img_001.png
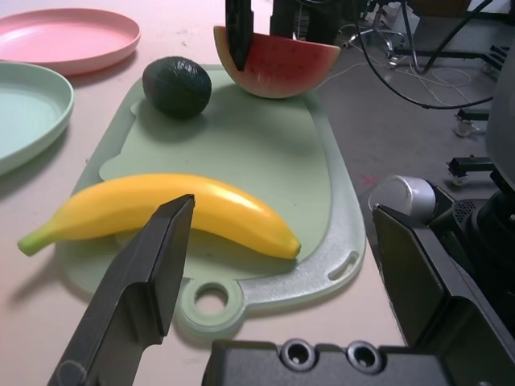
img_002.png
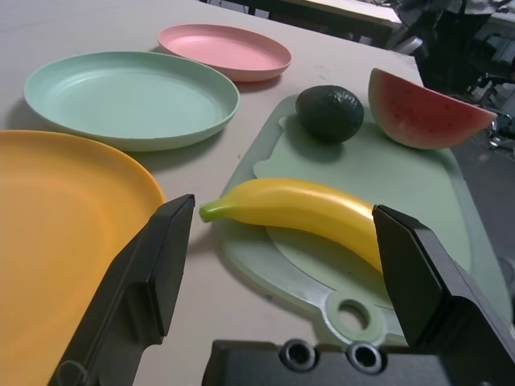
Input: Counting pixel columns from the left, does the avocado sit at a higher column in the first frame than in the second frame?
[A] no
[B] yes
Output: [A]
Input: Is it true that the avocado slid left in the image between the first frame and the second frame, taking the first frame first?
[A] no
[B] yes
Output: [A]
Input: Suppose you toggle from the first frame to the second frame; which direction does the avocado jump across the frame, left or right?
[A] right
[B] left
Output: [A]
